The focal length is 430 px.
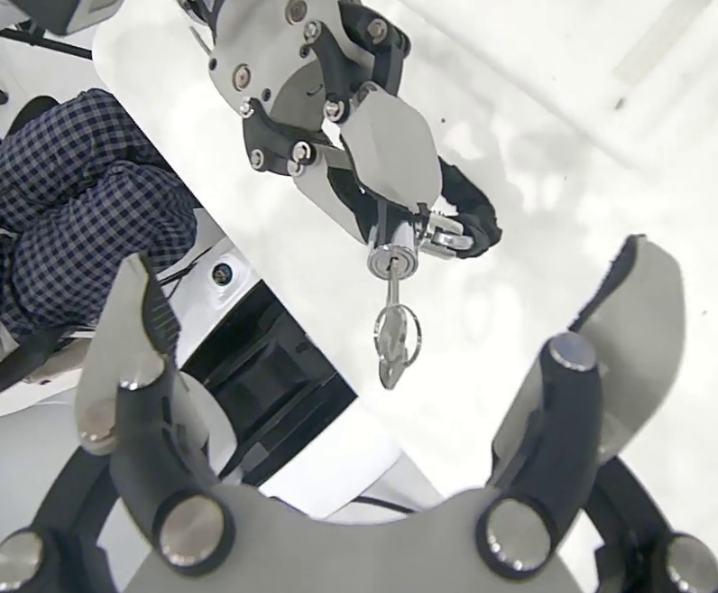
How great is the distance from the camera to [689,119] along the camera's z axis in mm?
315

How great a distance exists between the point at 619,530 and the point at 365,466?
0.841 m

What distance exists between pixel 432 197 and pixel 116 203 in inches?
29.39

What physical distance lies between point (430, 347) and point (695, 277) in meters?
0.271

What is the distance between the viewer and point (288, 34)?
0.165m

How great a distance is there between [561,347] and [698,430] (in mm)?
455

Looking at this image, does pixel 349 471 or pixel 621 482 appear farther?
pixel 349 471

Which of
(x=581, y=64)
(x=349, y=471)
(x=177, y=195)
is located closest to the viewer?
(x=581, y=64)

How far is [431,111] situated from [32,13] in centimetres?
37.6

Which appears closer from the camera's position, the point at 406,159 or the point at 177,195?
the point at 406,159

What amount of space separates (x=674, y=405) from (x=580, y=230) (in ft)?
0.636

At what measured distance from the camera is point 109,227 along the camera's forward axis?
2.461 ft

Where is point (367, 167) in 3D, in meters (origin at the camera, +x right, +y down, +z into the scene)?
(0.002, -0.045, 0.146)

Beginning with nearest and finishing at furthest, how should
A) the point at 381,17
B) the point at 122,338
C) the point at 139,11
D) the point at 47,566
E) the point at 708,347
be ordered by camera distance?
the point at 47,566, the point at 122,338, the point at 381,17, the point at 708,347, the point at 139,11

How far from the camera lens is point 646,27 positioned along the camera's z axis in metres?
0.313

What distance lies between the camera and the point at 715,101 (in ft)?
1.088

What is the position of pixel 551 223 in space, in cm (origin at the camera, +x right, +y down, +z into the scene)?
(18.9, -7.2, 41.1)

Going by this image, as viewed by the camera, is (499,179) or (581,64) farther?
(499,179)

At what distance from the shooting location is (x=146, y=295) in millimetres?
105

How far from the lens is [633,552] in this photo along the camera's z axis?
0.076 metres

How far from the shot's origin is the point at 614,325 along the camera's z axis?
76 mm

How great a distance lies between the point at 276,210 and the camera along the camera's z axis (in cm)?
52.3

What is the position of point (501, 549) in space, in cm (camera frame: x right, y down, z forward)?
(1.8, 3.2, 5.6)
